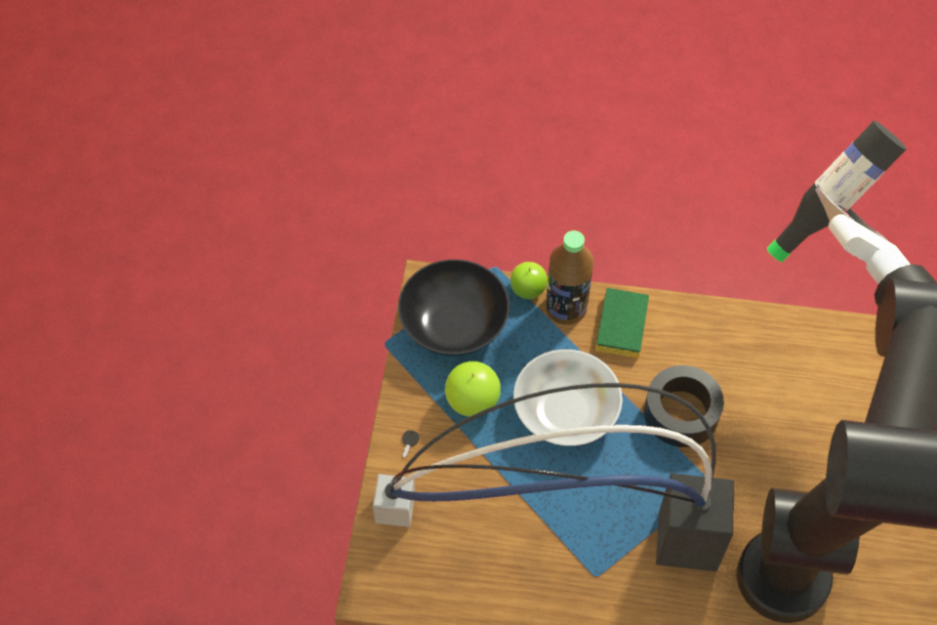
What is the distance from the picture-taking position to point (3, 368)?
290.1cm

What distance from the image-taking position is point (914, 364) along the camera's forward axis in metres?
1.493

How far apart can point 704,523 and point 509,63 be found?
183.2 centimetres

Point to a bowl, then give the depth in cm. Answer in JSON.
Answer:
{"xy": [453, 307], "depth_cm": 212.4}

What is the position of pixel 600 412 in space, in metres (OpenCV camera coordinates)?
(0.201, 0.152, 2.018)

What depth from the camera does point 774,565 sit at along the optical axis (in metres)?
1.794

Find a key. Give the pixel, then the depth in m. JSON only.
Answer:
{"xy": [410, 440], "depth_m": 2.004}

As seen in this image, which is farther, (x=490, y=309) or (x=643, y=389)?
(x=490, y=309)

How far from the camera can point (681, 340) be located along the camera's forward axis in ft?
6.885

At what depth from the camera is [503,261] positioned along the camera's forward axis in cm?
304.5

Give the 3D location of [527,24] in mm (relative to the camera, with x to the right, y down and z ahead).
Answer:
(152, -742, 3426)

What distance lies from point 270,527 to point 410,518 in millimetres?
861

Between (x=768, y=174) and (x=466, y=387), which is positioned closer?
(x=466, y=387)

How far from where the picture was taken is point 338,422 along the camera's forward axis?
2831mm

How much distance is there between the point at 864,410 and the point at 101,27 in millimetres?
2266

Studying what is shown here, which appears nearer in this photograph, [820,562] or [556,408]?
[820,562]

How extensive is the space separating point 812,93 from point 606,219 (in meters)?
0.657

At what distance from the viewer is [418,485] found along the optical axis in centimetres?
196.9

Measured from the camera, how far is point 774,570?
70.98 inches
